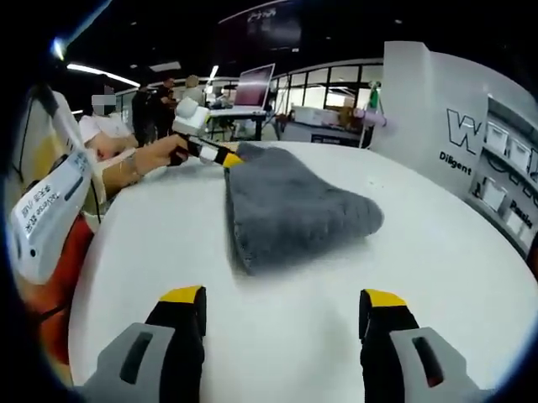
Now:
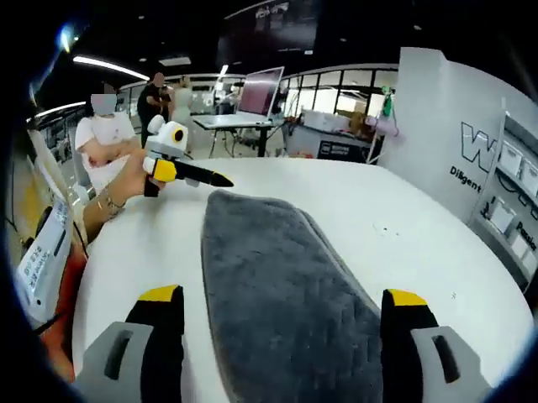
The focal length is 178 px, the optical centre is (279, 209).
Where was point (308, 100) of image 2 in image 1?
[298, 98]
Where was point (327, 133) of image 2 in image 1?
[317, 127]
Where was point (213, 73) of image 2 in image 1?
[202, 77]
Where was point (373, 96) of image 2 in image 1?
[361, 91]
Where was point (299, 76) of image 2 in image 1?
[288, 76]
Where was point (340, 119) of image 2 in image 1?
[330, 113]
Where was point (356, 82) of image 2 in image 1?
[343, 79]
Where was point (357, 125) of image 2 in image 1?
[346, 118]
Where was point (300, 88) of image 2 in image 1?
[289, 87]
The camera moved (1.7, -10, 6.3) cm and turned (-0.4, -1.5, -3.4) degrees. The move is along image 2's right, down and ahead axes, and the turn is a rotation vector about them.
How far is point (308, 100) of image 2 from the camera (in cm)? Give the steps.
In image 1: (298, 98)
Lens distortion: too large to triangulate
Depth: about 471.7 cm
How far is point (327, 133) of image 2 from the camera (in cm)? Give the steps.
In image 1: (317, 127)
Lens distortion: too large to triangulate
Depth: about 201.6 cm
